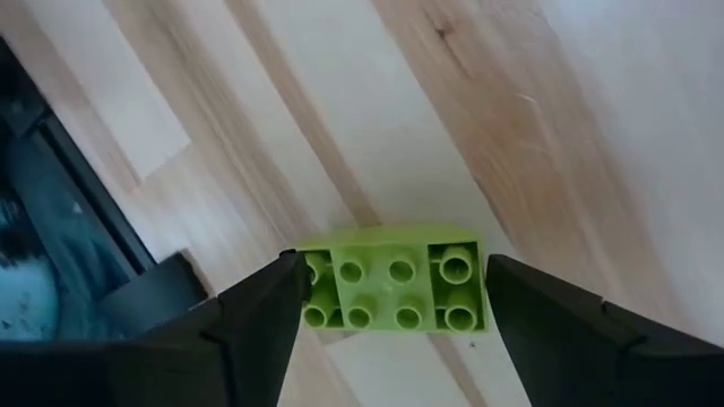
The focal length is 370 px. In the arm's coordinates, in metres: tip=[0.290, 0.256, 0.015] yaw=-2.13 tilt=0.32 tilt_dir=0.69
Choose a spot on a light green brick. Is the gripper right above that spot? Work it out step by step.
Light green brick: pixel (393, 286)
Where the gripper would land: (397, 267)
Offset right in the picture ≈ 0.000 m
Offset up in the picture ≈ -0.005 m
Picture right, in the arm's axes = (cos(yaw), sin(yaw)) = (cos(-2.13), sin(-2.13)) = (-0.531, -0.848)
Picture up, in the arm's axes = (-sin(yaw), cos(yaw)) = (0.848, -0.531)
Move = offset right × picture right + offset up × picture up = 0.000 × (-0.531, -0.848) + (-0.005) × (0.848, -0.531) = (-0.004, 0.003) m
Target = tip + move = (0.290, 0.256) + (-0.004, 0.003) = (0.286, 0.259) m
Distance to move = √((-0.004)² + 0.003²) = 0.005 m
Lined up (within 0.02 m)? 0.005 < 0.02, so yes
